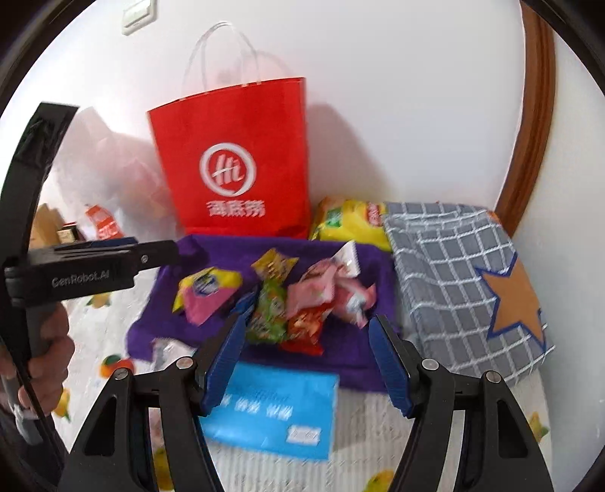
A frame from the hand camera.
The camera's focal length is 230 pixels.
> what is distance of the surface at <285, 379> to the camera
~0.193 metres
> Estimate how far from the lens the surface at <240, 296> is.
~0.329 metres
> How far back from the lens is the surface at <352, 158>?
~0.399 metres
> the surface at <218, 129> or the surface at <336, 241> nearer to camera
The surface at <218, 129>
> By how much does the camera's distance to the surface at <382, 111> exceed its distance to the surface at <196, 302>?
~0.079 metres
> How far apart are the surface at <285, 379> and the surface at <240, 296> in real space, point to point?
~0.166 metres
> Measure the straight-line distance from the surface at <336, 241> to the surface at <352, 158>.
~0.165 metres
